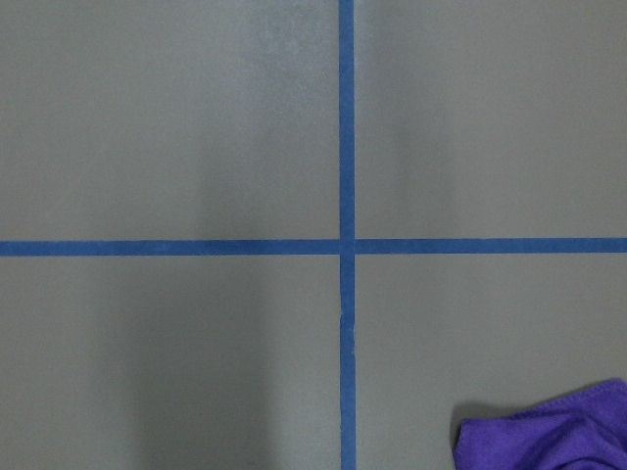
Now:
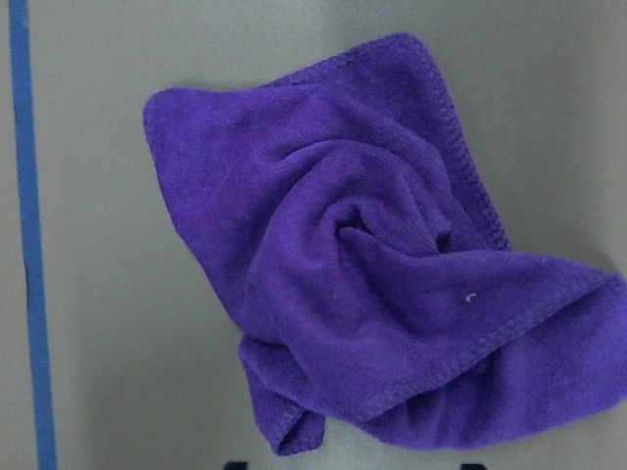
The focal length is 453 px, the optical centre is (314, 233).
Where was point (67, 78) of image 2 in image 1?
[383, 397]
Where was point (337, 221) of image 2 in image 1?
out of view
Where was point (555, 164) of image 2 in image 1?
out of view
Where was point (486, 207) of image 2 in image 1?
out of view
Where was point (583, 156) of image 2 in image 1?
out of view
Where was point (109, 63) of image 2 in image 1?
[415, 387]
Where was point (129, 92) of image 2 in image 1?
[429, 408]
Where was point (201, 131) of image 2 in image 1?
[497, 451]
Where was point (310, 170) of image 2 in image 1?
out of view
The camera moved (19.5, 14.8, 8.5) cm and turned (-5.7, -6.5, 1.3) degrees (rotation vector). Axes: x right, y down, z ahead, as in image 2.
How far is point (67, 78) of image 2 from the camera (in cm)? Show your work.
In image 1: (383, 397)
Lens distortion: small
Without the rotation = (383, 397) rotated by (5.7, 6.5, -1.3) degrees = (437, 349)
Shift in x = 437 − 67 = 370 px
Pixels from centre = 437 − 314 = 123 px
Depth = (focal length × move right − pixels from centre × move ahead) / shift = (453 × 19.5 − 123 × 8.5) / 370 = (8833.5 − 1045.5) / 370 = 7788 / 370 = 21.0 cm
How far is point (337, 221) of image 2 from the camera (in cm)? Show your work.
In image 1: out of view, so can't triangulate
Estimated depth ≈ 17.5 cm
